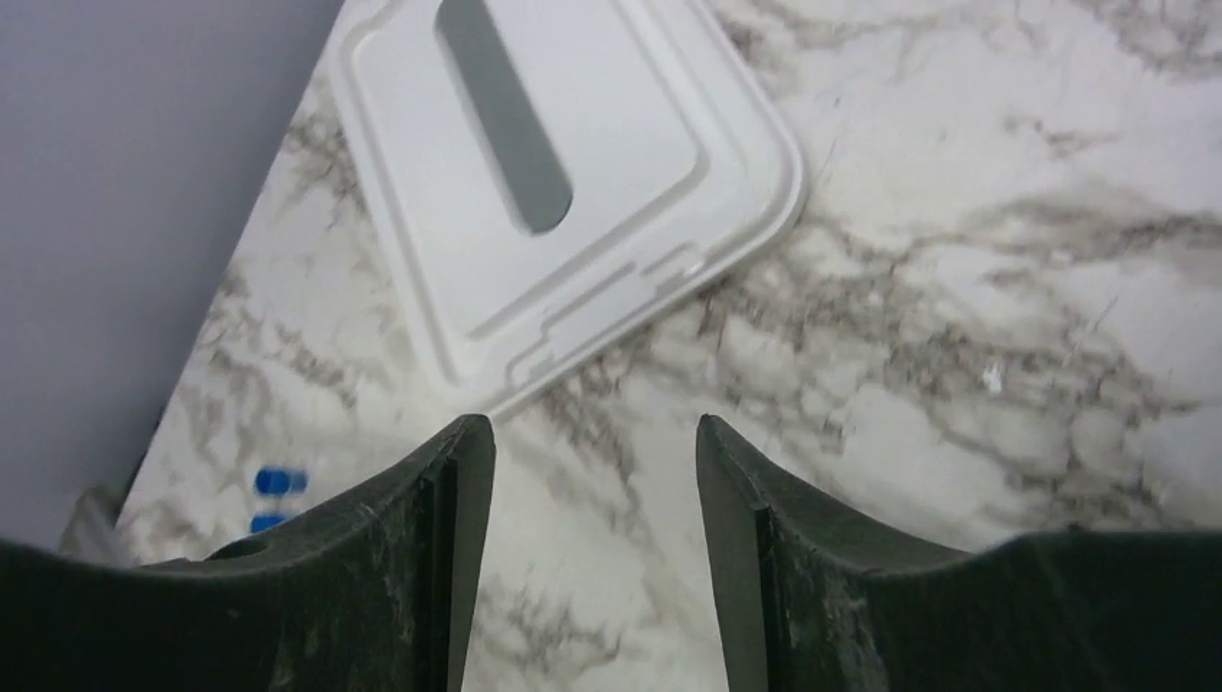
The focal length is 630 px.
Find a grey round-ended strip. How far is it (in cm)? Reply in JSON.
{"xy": [523, 152], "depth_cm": 31.2}
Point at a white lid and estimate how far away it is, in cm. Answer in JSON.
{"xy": [578, 157], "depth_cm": 29.5}
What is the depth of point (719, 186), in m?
0.261
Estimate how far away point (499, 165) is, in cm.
31.8
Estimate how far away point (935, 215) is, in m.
0.231
